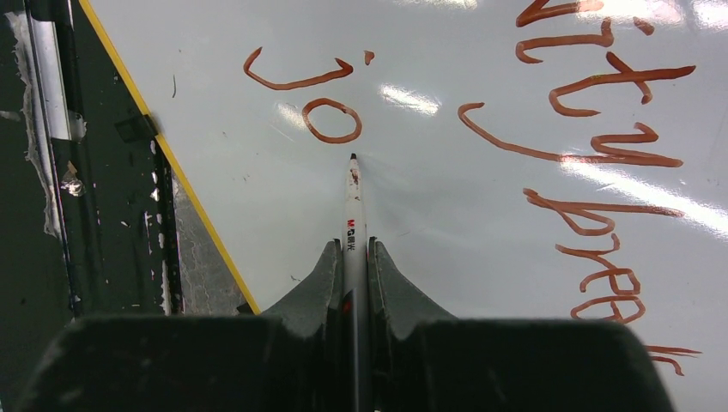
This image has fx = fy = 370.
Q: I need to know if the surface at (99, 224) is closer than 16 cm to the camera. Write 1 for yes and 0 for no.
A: 0
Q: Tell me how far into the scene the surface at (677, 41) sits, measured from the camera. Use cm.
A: 12.1 cm.
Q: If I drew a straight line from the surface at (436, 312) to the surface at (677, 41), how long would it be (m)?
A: 0.124 m.
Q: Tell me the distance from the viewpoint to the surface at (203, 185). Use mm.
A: 231 mm.
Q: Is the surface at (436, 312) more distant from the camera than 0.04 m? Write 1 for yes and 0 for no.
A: 1
